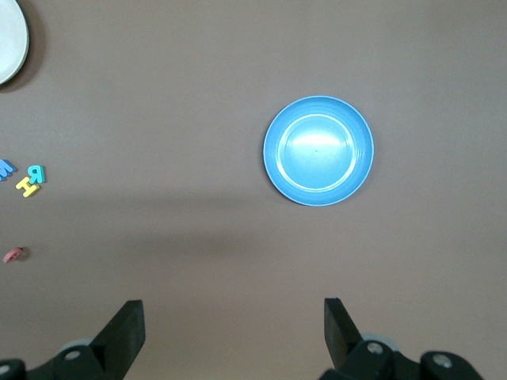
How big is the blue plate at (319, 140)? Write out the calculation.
Actual size ~ 19.6 cm
Opposite edges: (318, 96), (318, 205)
Size in the image = 205 - 96 = 109 px
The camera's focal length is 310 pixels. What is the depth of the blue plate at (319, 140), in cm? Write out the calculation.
Distance = focal length * actual size / size in the image = 310 * 19.6 / 109 = 55.7 cm
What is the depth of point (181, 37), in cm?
55.5
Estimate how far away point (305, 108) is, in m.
0.553
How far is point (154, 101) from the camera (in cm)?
56.9
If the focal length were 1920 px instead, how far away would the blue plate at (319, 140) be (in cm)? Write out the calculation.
Distance = focal length * actual size / size in the image = 1920 * 19.6 / 109 = 345.2 cm
